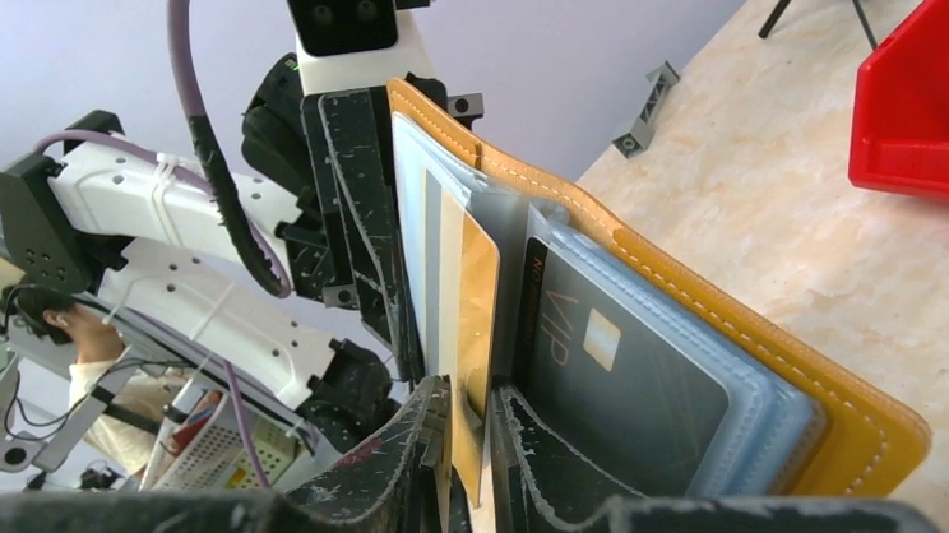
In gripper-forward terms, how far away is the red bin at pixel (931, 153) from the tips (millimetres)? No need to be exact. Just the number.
159

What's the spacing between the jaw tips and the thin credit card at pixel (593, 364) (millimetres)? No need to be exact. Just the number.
45

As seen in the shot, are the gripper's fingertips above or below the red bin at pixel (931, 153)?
below

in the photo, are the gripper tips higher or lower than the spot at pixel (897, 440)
higher

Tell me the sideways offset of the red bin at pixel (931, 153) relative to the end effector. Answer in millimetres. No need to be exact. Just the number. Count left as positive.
-233

